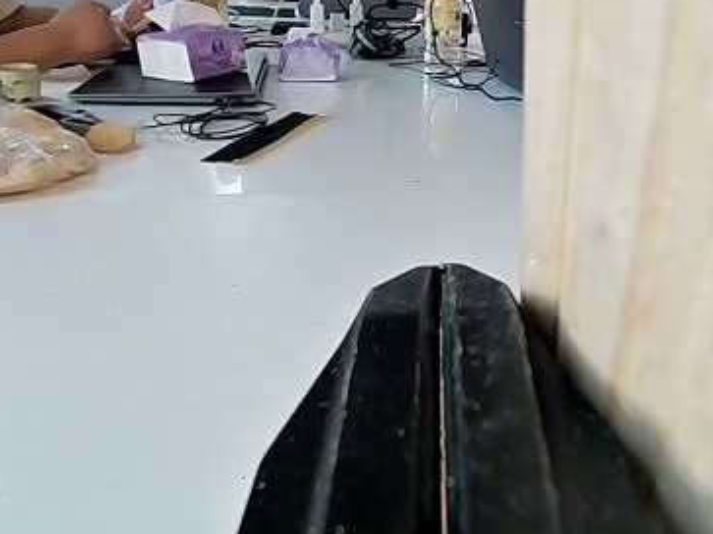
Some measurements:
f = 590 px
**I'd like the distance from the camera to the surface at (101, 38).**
93.8 cm.

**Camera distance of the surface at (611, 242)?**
6.3 cm.

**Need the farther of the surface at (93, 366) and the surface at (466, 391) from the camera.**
The surface at (93, 366).

